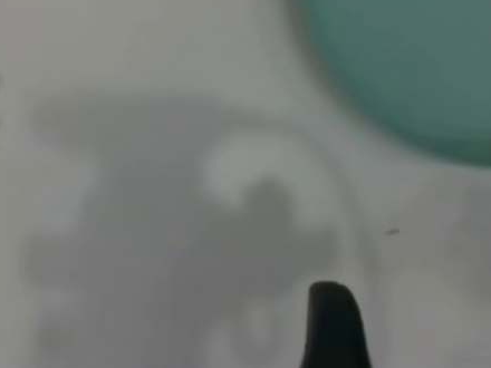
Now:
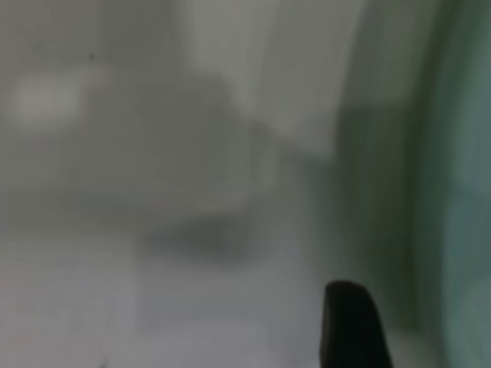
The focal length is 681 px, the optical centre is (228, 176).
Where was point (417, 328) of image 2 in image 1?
[332, 43]
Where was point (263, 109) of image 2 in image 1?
out of view
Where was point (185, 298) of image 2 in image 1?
out of view
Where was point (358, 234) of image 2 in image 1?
out of view
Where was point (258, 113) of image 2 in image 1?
out of view
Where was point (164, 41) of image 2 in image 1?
out of view
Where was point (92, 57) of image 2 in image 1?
out of view
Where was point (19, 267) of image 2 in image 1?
out of view
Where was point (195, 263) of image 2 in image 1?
out of view
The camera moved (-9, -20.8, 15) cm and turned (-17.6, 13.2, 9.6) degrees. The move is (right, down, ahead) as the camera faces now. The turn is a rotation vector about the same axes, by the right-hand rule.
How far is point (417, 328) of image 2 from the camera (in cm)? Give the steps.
Same point in image 1: (332, 43)
Lens distortion: small
With the camera's turn undone = (332, 43) rotated by (17.6, -13.2, -9.6) degrees = (131, -199)
Shift in y = -199 - 328 = -527 px
Pixels from centre = -199 - 176 = -375 px
Depth = (focal length * move down - pixels from centre * move ahead) / shift = (681 * (-20.8) - (-375) * 15) / (-527) = (-14164.8 - (-5625)) / (-527) = -8539.8 / (-527) = 16.2 cm
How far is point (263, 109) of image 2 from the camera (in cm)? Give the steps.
Same point in image 1: out of view, so can't triangulate
Depth by eye: about 13.9 cm
